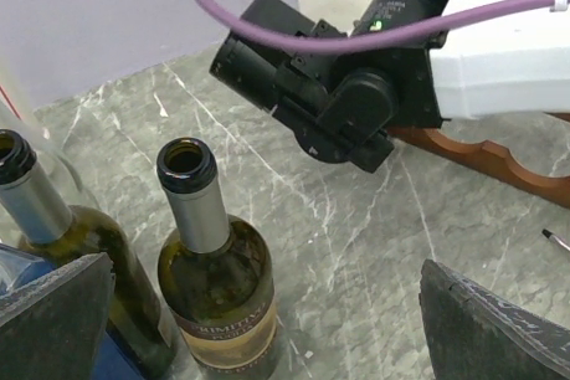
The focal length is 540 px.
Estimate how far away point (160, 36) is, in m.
0.71
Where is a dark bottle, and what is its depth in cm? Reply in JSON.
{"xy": [212, 266], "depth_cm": 31.9}
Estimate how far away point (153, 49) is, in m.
0.71
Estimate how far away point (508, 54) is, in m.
0.26
